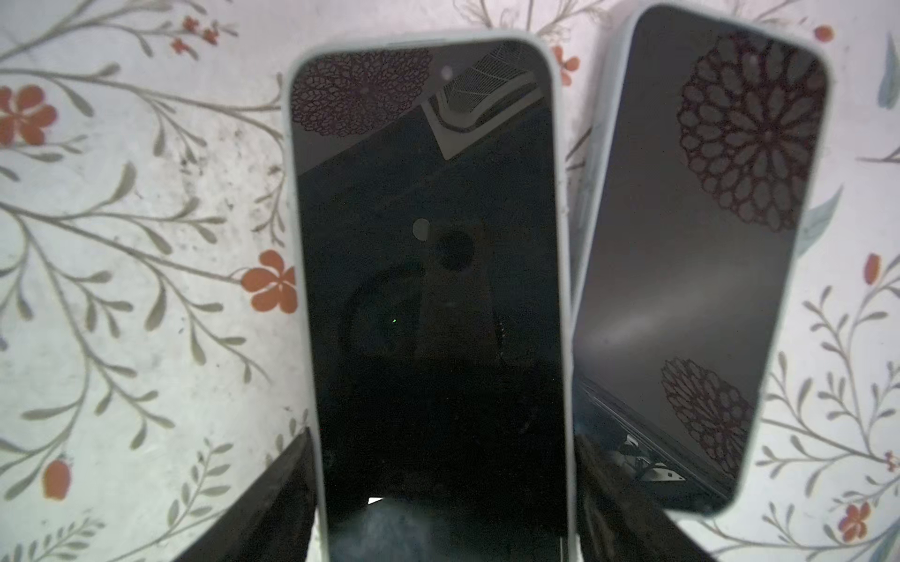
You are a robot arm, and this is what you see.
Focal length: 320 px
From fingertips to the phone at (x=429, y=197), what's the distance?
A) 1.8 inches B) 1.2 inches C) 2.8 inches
C)

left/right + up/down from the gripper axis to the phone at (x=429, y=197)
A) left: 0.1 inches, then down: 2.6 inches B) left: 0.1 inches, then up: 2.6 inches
B)

